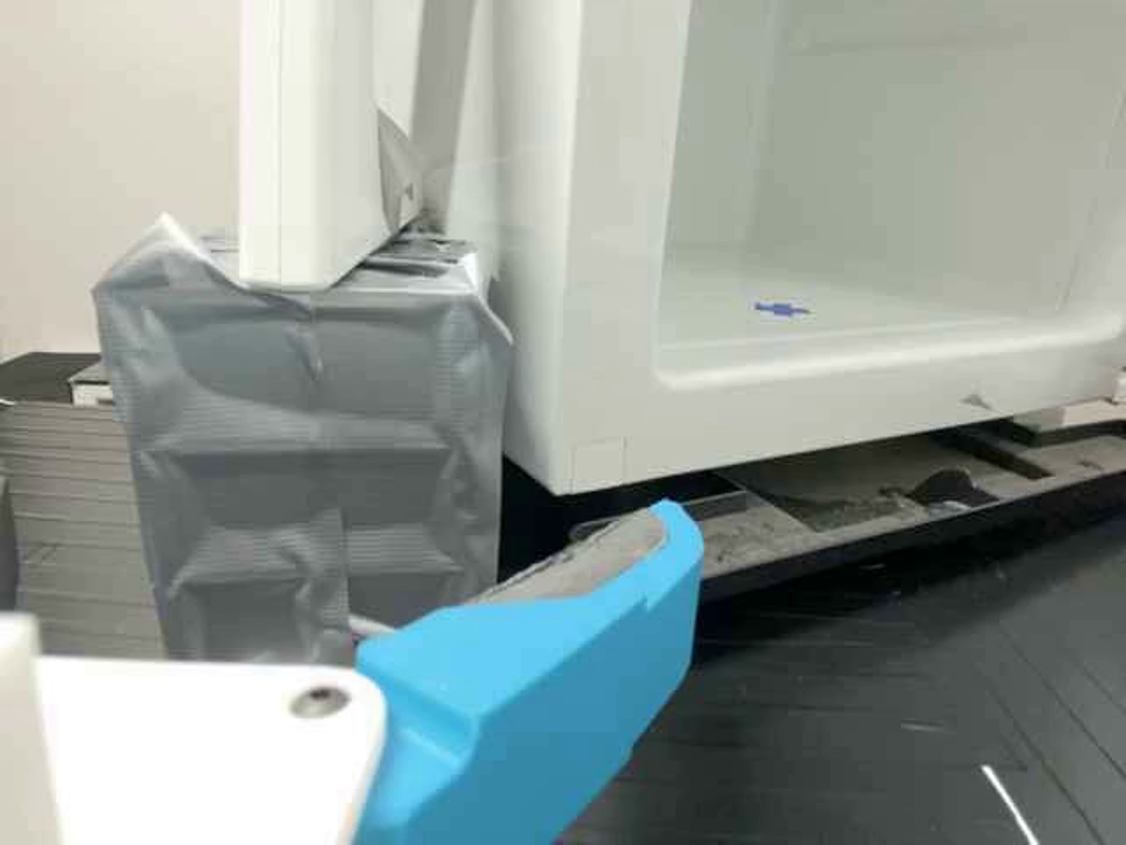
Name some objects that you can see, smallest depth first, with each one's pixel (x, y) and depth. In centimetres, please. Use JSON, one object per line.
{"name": "gray tape-covered box", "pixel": [301, 463], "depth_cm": 18.7}
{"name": "white microwave", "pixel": [711, 233], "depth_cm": 51.4}

